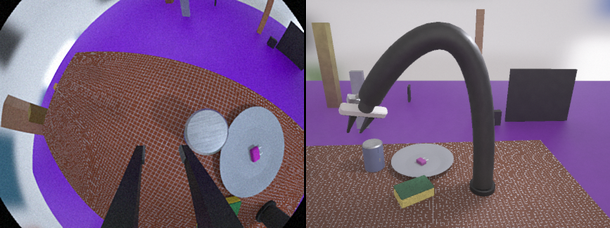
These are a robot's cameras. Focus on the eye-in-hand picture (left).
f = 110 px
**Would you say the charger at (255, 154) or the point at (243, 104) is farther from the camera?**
The point at (243, 104).

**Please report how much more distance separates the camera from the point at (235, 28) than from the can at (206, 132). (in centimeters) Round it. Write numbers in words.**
Eighty-nine centimetres.

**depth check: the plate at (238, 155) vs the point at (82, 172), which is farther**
The point at (82, 172).

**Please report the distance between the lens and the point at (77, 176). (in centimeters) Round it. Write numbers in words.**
Thirty-three centimetres.

